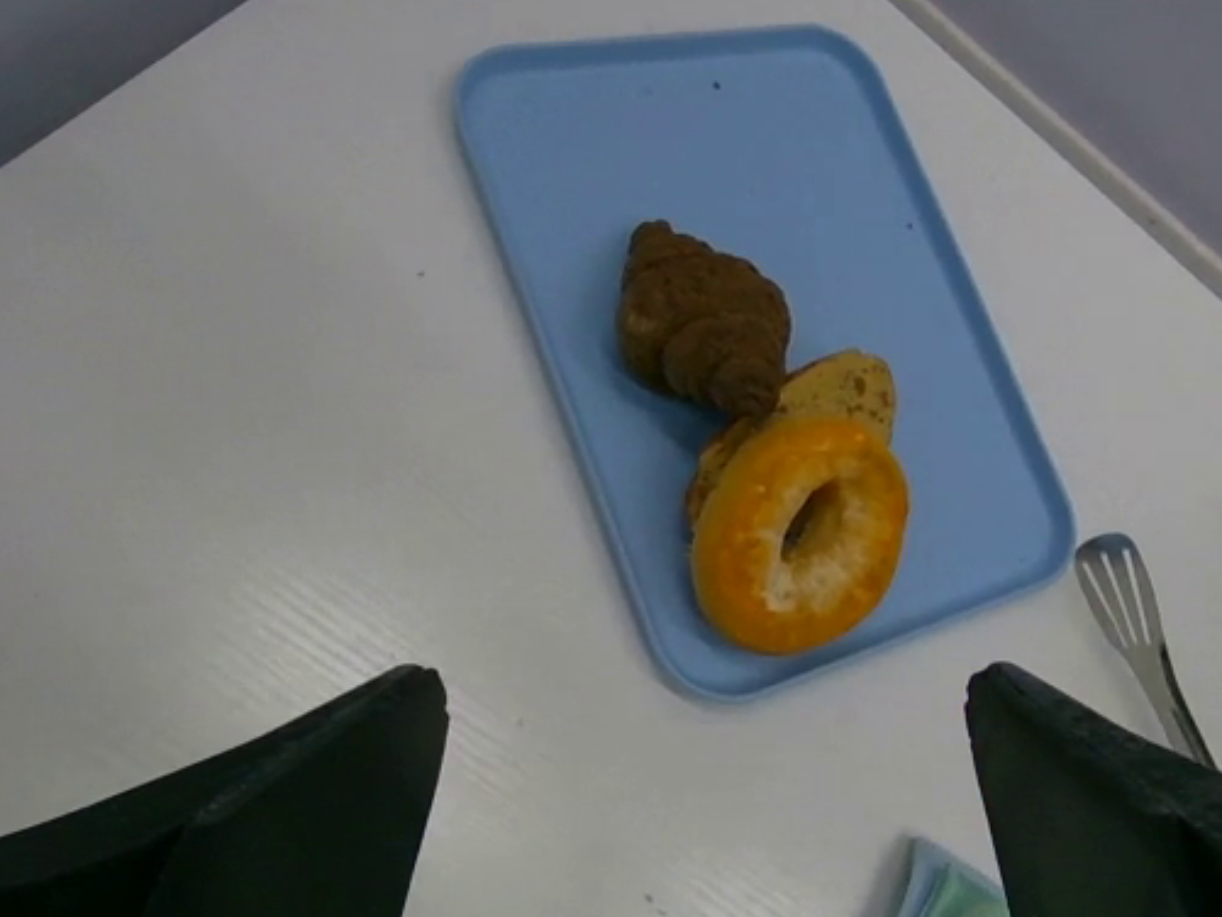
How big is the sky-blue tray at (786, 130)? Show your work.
Physical span ~ 30.3 cm
Edges: (658, 41), (882, 642)
Span in pixels = sqrt((882 - 658)**2 + (642 - 41)**2) = 641 px
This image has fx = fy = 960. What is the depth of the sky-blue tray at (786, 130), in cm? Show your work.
Distance from the camera = focal length * physical span / span in pixels = 960 * 30.3 / 641 = 45.4 cm
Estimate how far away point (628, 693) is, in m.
0.370
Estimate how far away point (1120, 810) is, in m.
0.094
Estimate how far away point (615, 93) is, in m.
0.440
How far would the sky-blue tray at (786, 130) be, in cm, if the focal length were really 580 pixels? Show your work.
Distance from the camera = focal length * physical span / span in pixels = 580 * 30.3 / 641 = 27.4 cm
